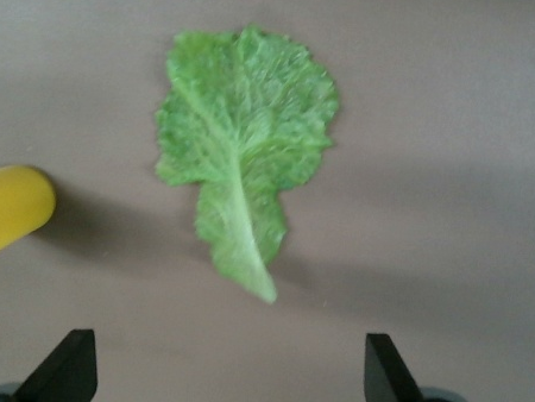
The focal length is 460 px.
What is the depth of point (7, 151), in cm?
31.8
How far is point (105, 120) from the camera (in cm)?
31.3
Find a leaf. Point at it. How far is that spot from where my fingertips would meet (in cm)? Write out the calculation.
Where the fingertips would meet: at (234, 343), depth ≈ 16.4 cm
Leaf: at (243, 145), depth ≈ 29.5 cm
Ahead = object depth - fingertip depth = 29.5 - 16.4 = 13.1 cm
Right of the fingertips ≈ -0.3 cm
Down from the fingertips ≈ -7.9 cm
Straight-line distance = √(ahead² + right² + down²) = √(13.1² + (-0.3)² + (-7.9)²) = 15.3 cm
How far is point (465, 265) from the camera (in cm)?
32.6
